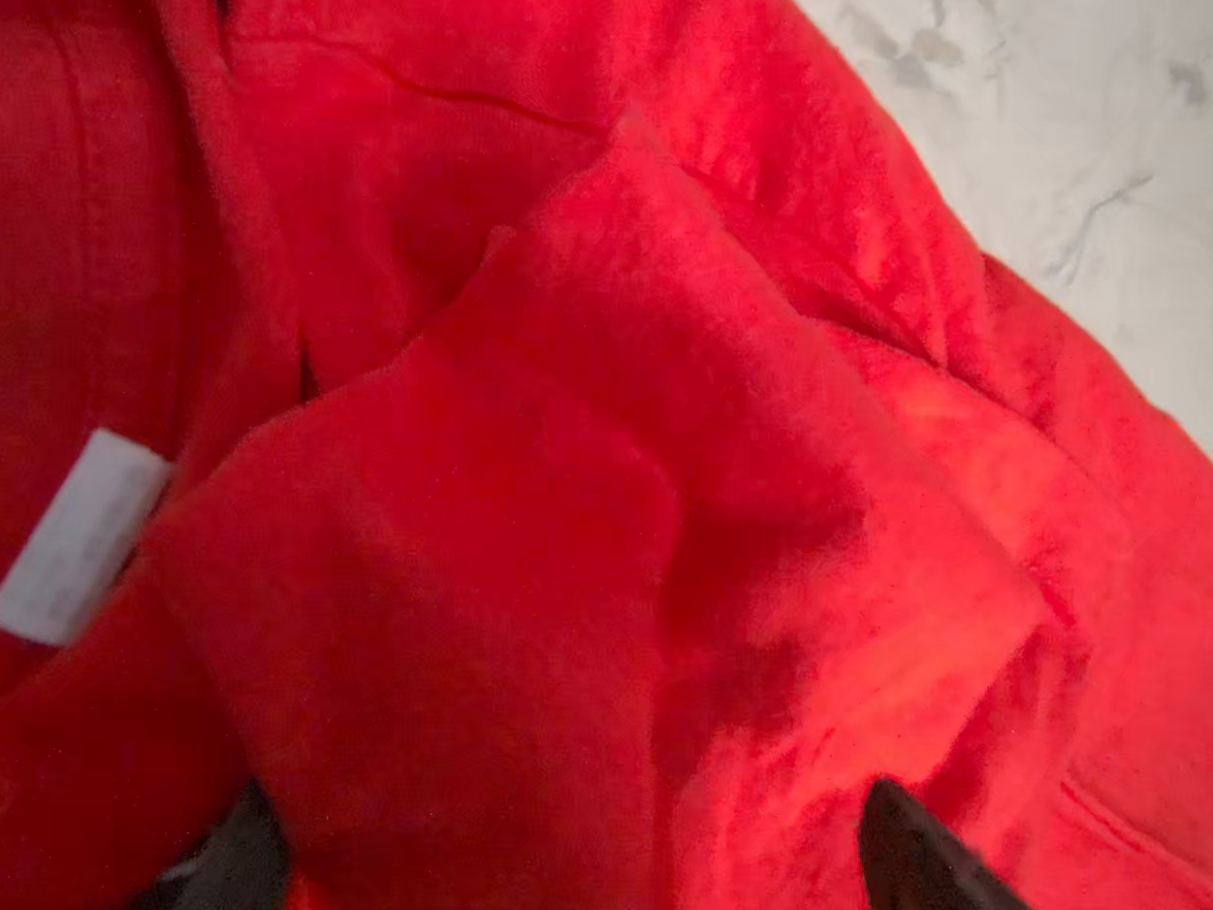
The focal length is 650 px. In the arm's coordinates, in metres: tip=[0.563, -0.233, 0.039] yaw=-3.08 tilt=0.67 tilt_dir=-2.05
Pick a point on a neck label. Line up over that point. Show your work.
Neck label: pixel (78, 538)
Going straight down, the gripper lands at: (527, 763)
Gap right in the image ≈ -0.065 m
Gap up in the image ≈ 0.038 m
Image right, in the arm's axes = (cos(yaw), sin(yaw)) = (cos(-3.08), sin(-3.08)) = (-0.998, -0.062)
Image up, in the arm's axes = (-sin(yaw), cos(yaw)) = (0.062, -0.998)
Move = gap right × image right + gap up × image up = -0.065 × (-0.998, -0.062) + 0.038 × (0.062, -0.998) = (0.067, -0.034) m
Target = tip + move = (0.563, -0.233) + (0.067, -0.034) = (0.630, -0.267) m
Distance to move = √(0.067² + (-0.034)²) = 0.075 m
Lined up to begin with (within 0.02 m)? 0.075 ≥ 0.02, so no
